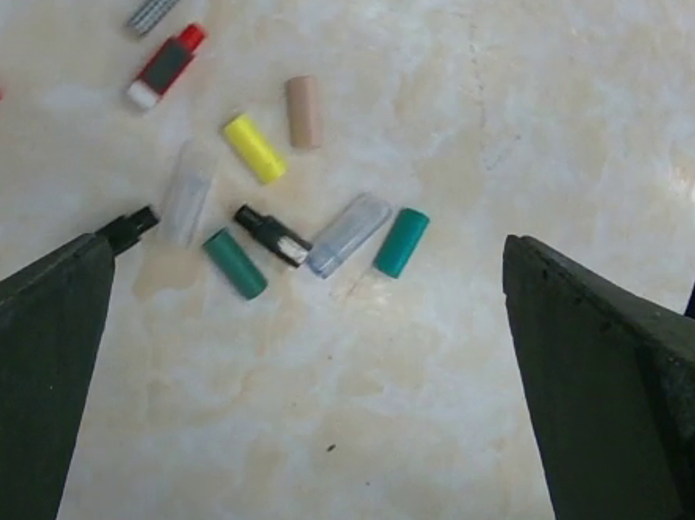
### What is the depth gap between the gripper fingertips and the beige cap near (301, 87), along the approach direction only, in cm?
In the gripper's forward direction, the gap from the tips to the beige cap near (301, 87) measures 13.3 cm.

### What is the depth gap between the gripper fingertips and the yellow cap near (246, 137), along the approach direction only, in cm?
In the gripper's forward direction, the gap from the tips to the yellow cap near (246, 137) measures 11.2 cm.

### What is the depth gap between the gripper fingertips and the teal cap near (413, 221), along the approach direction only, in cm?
In the gripper's forward direction, the gap from the tips to the teal cap near (413, 221) measures 9.5 cm.

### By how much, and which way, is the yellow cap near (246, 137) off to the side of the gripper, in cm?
Laterally, the yellow cap near (246, 137) lies away from the gripper tips by 2.5 cm to the left.

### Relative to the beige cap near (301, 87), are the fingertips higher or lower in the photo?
In the photo, the fingertips appear lower than the beige cap near (301, 87).

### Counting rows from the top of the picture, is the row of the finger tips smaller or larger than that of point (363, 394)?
The row number is smaller for the finger tips.

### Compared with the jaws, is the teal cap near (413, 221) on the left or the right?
Relative to my fingers, the teal cap near (413, 221) is on my right.

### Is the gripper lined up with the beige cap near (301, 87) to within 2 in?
No

